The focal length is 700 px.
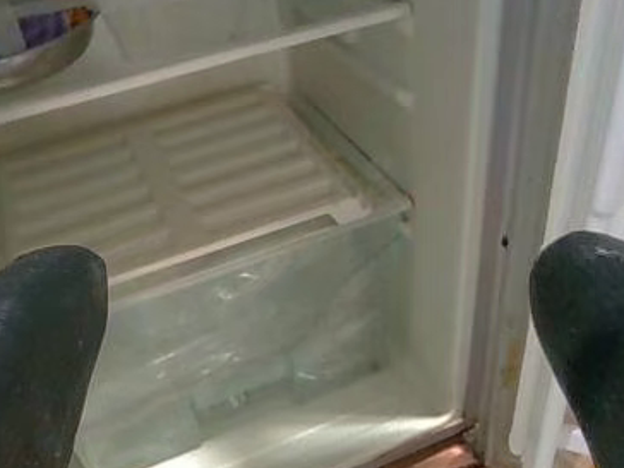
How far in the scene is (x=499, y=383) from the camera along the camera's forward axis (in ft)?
2.022

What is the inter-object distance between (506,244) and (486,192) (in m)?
0.042

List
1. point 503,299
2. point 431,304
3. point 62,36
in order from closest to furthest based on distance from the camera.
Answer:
point 62,36 → point 503,299 → point 431,304

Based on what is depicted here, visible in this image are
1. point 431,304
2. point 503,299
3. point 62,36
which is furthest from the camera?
point 431,304

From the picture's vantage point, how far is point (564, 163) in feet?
1.313

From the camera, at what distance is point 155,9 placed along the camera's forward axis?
2.251 ft

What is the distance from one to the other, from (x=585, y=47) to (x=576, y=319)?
1.032 ft

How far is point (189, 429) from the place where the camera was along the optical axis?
69.6 cm

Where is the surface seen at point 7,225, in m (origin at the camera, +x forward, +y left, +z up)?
(0.617, 0.273, 0.008)

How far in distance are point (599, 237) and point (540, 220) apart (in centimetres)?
39.8

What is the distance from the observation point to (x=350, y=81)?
2.197ft

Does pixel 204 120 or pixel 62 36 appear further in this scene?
pixel 204 120

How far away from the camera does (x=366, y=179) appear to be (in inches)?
26.09

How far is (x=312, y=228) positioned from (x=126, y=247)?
0.161m

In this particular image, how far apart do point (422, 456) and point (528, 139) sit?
0.408 m

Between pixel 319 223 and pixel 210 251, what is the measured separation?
0.101 m

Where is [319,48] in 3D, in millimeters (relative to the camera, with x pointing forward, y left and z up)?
(707, -7, 186)

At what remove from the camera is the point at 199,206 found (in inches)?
24.52

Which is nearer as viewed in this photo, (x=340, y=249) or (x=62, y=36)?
(x=62, y=36)

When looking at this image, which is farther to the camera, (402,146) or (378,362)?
(378,362)

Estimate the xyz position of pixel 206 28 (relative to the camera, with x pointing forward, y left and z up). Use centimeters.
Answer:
(71.9, 10.9, 21.1)

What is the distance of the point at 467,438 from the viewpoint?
2.413ft

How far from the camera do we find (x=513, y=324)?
1.847 ft
